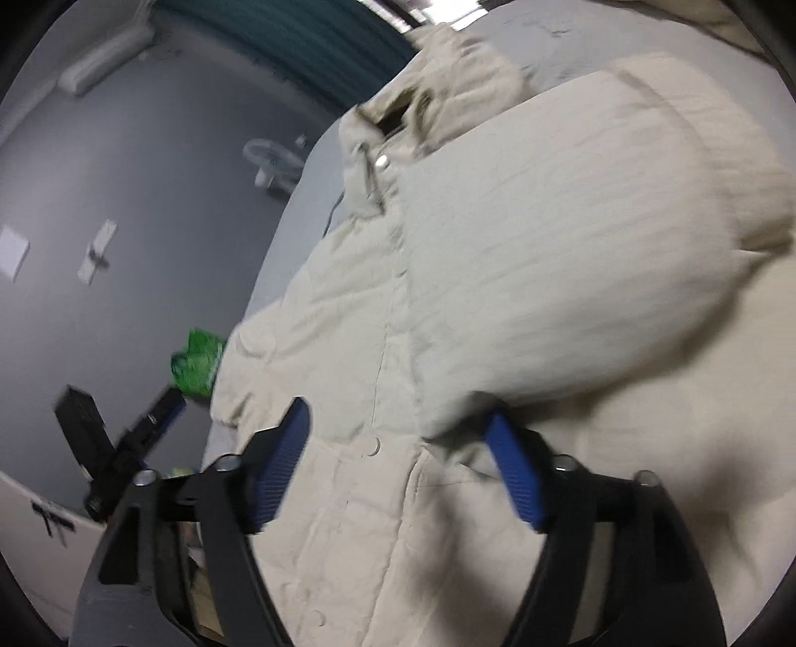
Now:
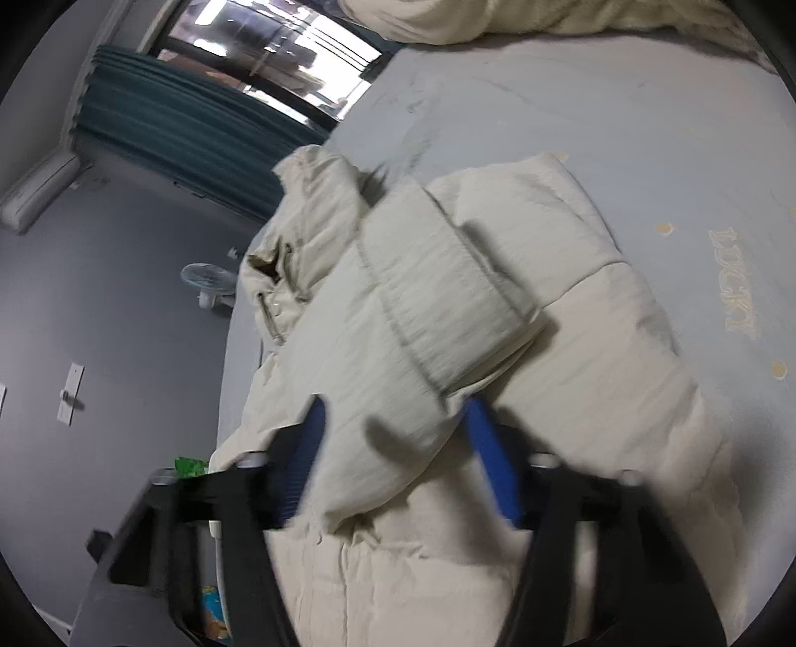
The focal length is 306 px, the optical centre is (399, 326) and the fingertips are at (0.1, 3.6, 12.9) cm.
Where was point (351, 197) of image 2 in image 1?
[513, 70]
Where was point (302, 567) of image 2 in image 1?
[330, 484]
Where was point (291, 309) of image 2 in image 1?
[405, 164]
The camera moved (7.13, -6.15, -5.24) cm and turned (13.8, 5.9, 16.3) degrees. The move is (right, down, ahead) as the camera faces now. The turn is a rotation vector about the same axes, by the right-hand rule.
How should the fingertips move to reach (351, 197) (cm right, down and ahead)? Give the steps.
In image 1: (513, 70)
Lens distortion: too large to triangulate
Estimated depth: about 30.5 cm
Right of the camera: about -5.2 cm
Down from the camera: about -13.8 cm
From the fingertips = (right, down, depth) - fingertips = (-5.2, -13.8, 30.5) - (0.1, 3.6, 12.9) = (-5.3, -17.4, 17.6) cm
If I closed now, would that point be between the fingertips? no
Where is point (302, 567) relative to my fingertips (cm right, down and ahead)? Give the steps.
In image 1: (330, 484)
Lens distortion: too large to triangulate
Estimated depth: about 23.3 cm
Right of the camera: about -10.1 cm
Down from the camera: about 25.1 cm
From the fingertips = (right, down, depth) - fingertips = (-10.1, 25.1, 23.3) - (0.1, 3.6, 12.9) = (-10.2, 21.5, 10.4) cm
If I closed now, would that point be between the fingertips? no
